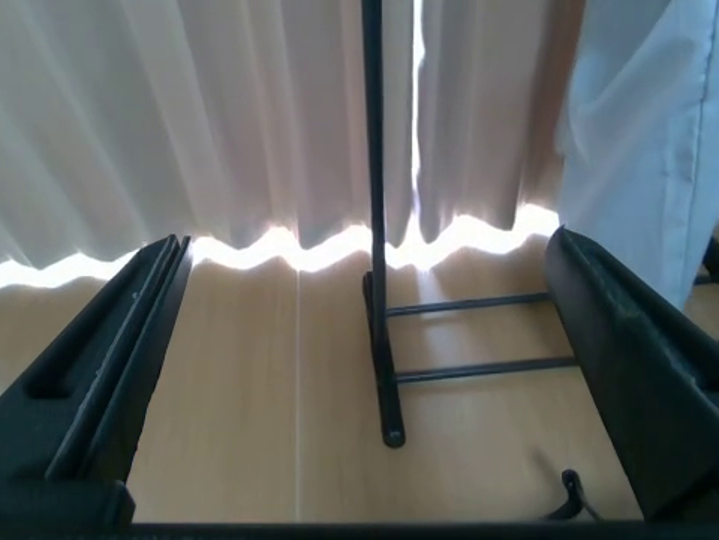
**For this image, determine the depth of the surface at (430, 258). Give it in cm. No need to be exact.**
The distance between the lens and the surface at (430, 258) is 115 cm.

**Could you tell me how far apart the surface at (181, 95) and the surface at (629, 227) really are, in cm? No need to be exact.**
The segment joining the surface at (181, 95) and the surface at (629, 227) has a length of 77 cm.

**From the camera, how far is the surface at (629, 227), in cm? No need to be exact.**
The surface at (629, 227) appears at a camera distance of 56 cm.

